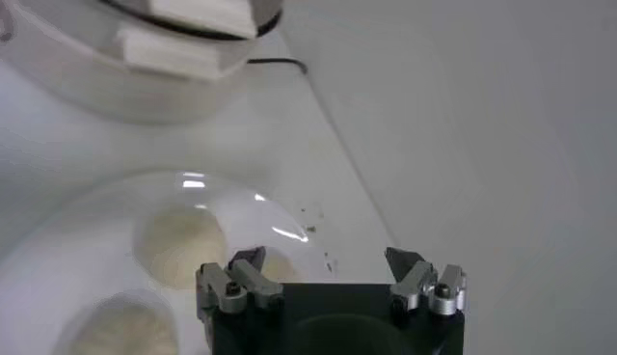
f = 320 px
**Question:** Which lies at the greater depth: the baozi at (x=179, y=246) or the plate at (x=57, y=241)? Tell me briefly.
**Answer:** The baozi is the farther one.

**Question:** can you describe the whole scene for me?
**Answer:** a black gripper with metal-jointed fingers is open and empty over a white table. next to it is a shiny white plate with a few round, pale, bun-like things on it, and above that is a rounded, see-through container with white handle-like parts. there are some dark crumbs by the plate, and the right side is plain grey.

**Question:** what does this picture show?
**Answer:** it shows an open robot gripper near a plate of round, pale, bun-like items on a white table, with a clear rounded container behind.

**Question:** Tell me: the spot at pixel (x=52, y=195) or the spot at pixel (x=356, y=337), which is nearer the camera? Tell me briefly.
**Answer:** I'd say the spot at pixel (x=356, y=337).

